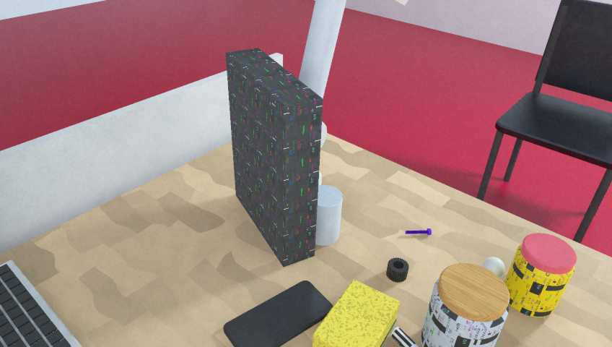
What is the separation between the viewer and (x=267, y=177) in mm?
686

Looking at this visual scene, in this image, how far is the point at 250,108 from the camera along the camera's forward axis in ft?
2.223

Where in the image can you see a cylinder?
(328, 215)

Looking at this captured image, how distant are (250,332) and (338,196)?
253mm

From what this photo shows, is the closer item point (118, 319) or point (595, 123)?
point (118, 319)

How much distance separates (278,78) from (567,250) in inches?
18.13

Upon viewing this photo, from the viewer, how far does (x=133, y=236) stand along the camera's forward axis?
0.773 metres

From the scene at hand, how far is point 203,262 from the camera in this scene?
0.730 m

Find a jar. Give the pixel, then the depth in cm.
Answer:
(540,274), 61.3 cm

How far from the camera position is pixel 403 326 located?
64.0cm

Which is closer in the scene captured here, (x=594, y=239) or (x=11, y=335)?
(x=11, y=335)

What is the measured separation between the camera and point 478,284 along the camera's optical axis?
0.551 m

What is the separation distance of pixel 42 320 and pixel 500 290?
0.589 meters

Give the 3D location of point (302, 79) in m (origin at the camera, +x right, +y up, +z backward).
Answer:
(-0.007, 0.158, -0.776)

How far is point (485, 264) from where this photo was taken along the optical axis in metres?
0.711

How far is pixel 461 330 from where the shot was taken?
0.532m

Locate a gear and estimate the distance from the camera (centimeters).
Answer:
(397, 270), 69.7 centimeters

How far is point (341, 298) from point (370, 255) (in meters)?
0.144

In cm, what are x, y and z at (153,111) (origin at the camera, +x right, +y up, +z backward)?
(-29.0, 11.7, -87.2)

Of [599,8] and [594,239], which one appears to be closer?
[599,8]
